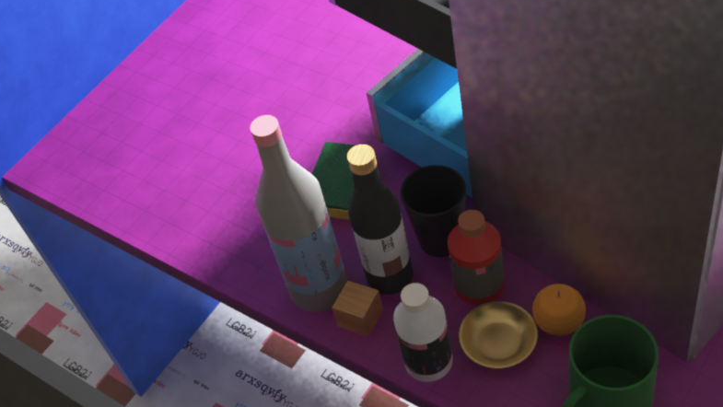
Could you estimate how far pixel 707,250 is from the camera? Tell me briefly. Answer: 39.1 inches, roughly.
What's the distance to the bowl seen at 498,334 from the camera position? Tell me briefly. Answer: Estimated at 47.6 inches.
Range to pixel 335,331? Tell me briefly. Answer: About 49.4 inches.
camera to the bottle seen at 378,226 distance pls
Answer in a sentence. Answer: I'd say 46.0 inches.
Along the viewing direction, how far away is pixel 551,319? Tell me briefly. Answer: Depth: 45.9 inches.
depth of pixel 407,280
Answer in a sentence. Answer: It's about 50.0 inches away.
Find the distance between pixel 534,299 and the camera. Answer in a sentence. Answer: I'd say 46.9 inches.
